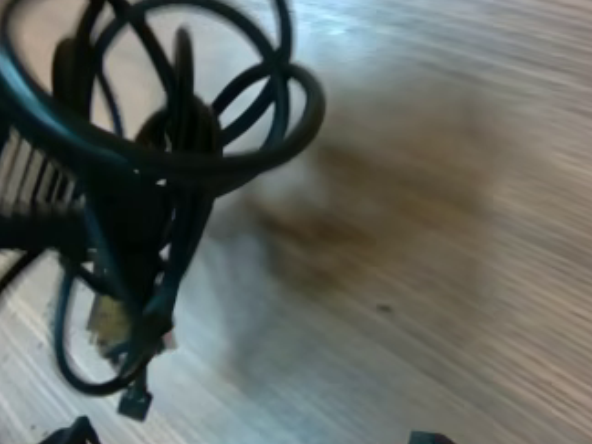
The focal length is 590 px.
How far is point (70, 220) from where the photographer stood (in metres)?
0.179

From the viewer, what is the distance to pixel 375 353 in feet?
0.864

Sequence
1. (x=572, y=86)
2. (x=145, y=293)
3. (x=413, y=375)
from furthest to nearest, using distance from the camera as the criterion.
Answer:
(x=413, y=375) → (x=572, y=86) → (x=145, y=293)

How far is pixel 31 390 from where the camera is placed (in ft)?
1.297

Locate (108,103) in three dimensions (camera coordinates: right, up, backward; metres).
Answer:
(-0.116, 0.073, -0.360)

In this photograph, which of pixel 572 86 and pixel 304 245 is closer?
pixel 572 86

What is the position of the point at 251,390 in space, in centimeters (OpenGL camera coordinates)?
(-2.3, -8.6, -29.8)

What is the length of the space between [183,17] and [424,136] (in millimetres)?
160

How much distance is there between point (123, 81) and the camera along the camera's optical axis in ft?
1.167

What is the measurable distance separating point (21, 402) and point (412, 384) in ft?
0.959

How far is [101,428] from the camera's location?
1.169ft

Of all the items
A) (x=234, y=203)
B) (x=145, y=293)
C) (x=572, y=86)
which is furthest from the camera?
(x=234, y=203)

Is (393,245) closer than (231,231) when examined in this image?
Yes

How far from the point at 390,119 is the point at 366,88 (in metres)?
0.019

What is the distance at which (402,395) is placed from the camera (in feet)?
0.840

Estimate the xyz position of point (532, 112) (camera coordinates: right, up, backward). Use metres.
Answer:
(0.090, 0.042, -0.234)

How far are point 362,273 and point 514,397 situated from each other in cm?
7.9

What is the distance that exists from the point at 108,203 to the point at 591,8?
18.5cm

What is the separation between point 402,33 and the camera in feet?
0.863

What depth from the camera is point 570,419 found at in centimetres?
22.2

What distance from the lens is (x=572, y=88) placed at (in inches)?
8.94

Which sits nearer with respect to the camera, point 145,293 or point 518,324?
point 145,293

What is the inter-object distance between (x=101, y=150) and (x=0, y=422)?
339 millimetres
